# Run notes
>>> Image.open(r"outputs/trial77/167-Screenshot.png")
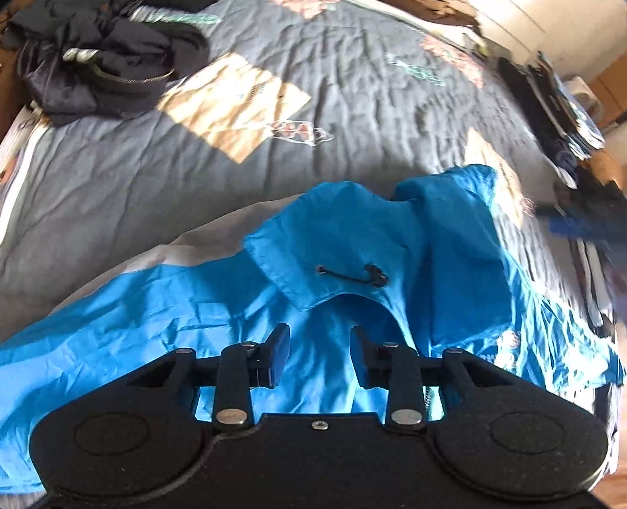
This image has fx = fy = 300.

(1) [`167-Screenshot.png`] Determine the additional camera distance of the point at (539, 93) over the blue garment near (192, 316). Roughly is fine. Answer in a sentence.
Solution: It's 50 centimeters farther away.
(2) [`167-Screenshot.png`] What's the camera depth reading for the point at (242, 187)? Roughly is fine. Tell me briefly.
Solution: Looks like 34 centimeters.
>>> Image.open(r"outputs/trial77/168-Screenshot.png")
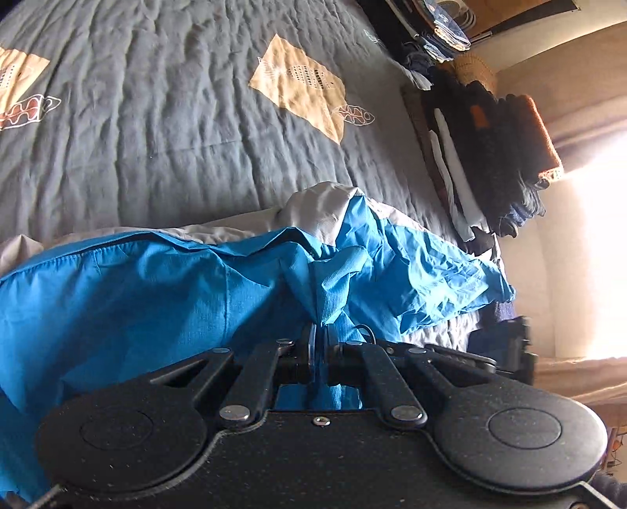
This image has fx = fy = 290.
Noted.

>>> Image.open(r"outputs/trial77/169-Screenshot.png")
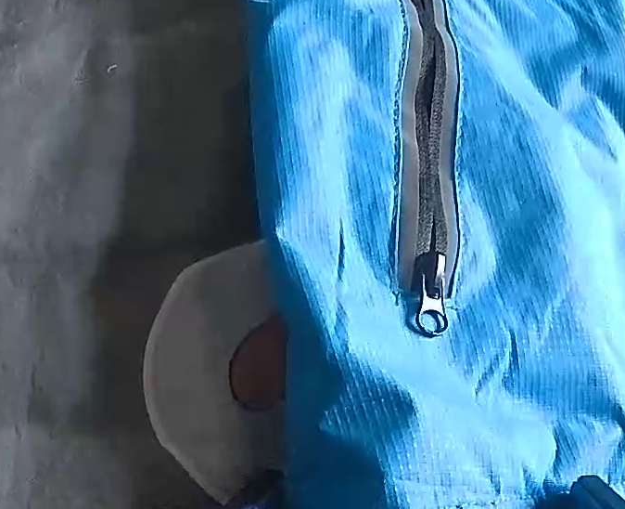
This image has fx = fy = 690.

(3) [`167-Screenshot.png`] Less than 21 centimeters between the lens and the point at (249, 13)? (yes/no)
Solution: no
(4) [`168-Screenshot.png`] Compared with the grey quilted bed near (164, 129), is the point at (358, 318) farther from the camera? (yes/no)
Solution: yes
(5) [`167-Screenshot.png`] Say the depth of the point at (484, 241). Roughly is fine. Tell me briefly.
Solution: Somewhere near 25 centimeters.
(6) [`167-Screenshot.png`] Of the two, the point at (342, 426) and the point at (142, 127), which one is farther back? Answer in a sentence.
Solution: The point at (142, 127) is further away.
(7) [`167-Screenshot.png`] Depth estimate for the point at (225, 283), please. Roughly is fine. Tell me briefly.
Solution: Close to 26 centimeters.
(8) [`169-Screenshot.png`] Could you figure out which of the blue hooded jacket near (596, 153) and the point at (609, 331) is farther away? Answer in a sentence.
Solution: I'd go with the blue hooded jacket near (596, 153).
